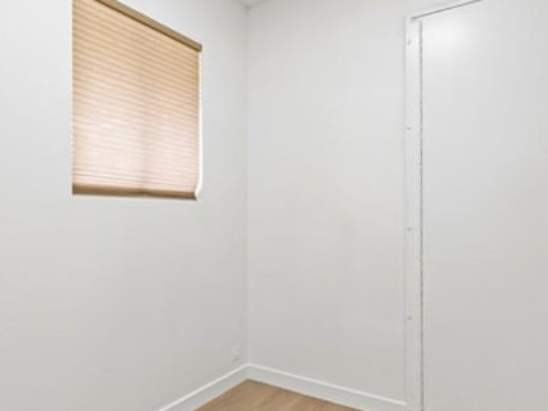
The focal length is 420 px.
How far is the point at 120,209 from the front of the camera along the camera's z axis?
196 cm

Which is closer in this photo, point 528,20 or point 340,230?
point 528,20

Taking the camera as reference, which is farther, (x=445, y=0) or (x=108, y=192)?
(x=445, y=0)

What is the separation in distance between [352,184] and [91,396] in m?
1.90

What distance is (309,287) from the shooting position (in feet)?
9.28

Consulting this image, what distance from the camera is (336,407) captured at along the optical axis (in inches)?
104

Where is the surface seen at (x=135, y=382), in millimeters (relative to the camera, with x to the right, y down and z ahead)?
(-719, 921, 2021)

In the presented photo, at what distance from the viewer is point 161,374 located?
220 cm

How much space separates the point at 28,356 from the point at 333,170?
2.02 m

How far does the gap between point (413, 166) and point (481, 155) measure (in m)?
0.31

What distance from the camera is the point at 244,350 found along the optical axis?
2985mm

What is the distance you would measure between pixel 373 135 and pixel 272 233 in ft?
2.95

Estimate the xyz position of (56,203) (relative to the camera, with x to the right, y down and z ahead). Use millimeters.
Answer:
(-939, -11, 1638)

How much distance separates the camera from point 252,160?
3.04 metres

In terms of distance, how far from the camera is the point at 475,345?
2388mm

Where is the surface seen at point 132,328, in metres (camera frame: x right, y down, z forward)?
(-0.73, 0.64, 2.02)

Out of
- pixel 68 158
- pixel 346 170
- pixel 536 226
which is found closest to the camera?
pixel 68 158

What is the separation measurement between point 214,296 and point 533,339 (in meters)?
1.66

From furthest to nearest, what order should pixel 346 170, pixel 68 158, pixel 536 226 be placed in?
pixel 346 170 > pixel 536 226 > pixel 68 158

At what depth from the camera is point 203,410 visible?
246cm

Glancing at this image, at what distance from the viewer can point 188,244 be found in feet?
8.04

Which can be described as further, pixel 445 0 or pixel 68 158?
pixel 445 0

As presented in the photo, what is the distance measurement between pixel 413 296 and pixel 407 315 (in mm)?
113
